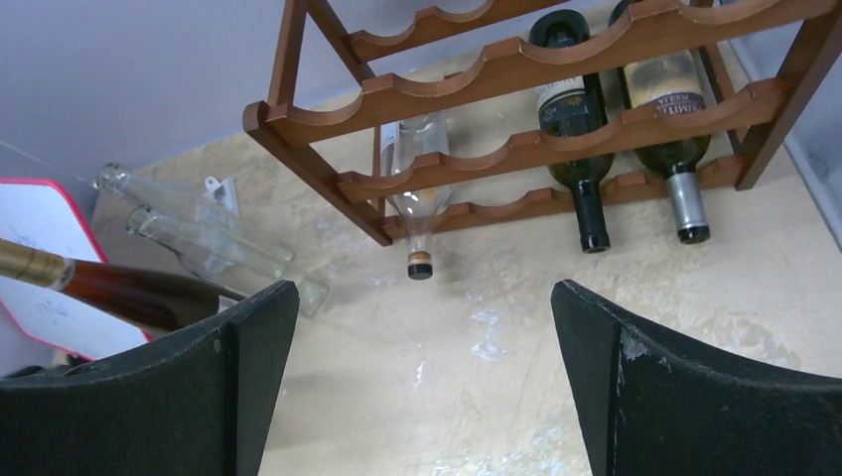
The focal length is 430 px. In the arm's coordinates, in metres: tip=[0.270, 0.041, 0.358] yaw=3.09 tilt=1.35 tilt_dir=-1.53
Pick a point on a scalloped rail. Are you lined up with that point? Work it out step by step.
Scalloped rail: at (641, 128)
Going straight down, the gripper lands at: (547, 394)
Gap right in the image ≈ 0.118 m
Gap up in the image ≈ 0.196 m
Image right, in the arm's axes = (cos(yaw), sin(yaw)) = (cos(3.09), sin(3.09)) = (-0.999, 0.052)
Image up, in the arm's axes = (-sin(yaw), cos(yaw)) = (-0.052, -0.999)
Move = gap right * image right + gap up * image up = 0.118 * (-0.999, 0.052) + 0.196 * (-0.052, -0.999) = (-0.128, -0.190) m
Target = tip + move = (0.270, 0.041) + (-0.128, -0.190) = (0.142, -0.149) m
Length of the move = sqrt((-0.128)^2 + (-0.190)^2) = 0.229 m
Lined up (within 0.02 m)? 0.229 >= 0.02, so no
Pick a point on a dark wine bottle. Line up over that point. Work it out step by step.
Dark wine bottle: at (571, 103)
Going straight down, the gripper lands at: (547, 394)
Gap right in the image ≈ 0.068 m
Gap up in the image ≈ 0.290 m
Image right, in the arm's axes = (cos(yaw), sin(yaw)) = (cos(3.09), sin(3.09)) = (-0.999, 0.052)
Image up, in the arm's axes = (-sin(yaw), cos(yaw)) = (-0.052, -0.999)
Move = gap right * image right + gap up * image up = 0.068 * (-0.999, 0.052) + 0.290 * (-0.052, -0.999) = (-0.083, -0.286) m
Target = tip + move = (0.270, 0.041) + (-0.083, -0.286) = (0.187, -0.245) m
Length of the move = sqrt((-0.083)^2 + (-0.286)^2) = 0.298 m
Lined up before moving (within 0.02 m)? 0.298 >= 0.02, so no
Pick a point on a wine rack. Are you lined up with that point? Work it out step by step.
Wine rack: at (661, 27)
Going straight down, the gripper lands at: (547, 394)
Gap right in the image ≈ 0.123 m
Gap up in the image ≈ 0.192 m
Image right, in the arm's axes = (cos(yaw), sin(yaw)) = (cos(3.09), sin(3.09)) = (-0.999, 0.052)
Image up, in the arm's axes = (-sin(yaw), cos(yaw)) = (-0.052, -0.999)
Move = gap right * image right + gap up * image up = 0.123 * (-0.999, 0.052) + 0.192 * (-0.052, -0.999) = (-0.133, -0.185) m
Target = tip + move = (0.270, 0.041) + (-0.133, -0.185) = (0.137, -0.144) m
Length of the move = sqrt((-0.133)^2 + (-0.185)^2) = 0.228 m
Lined up (within 0.02 m)? 0.228 >= 0.02, so no
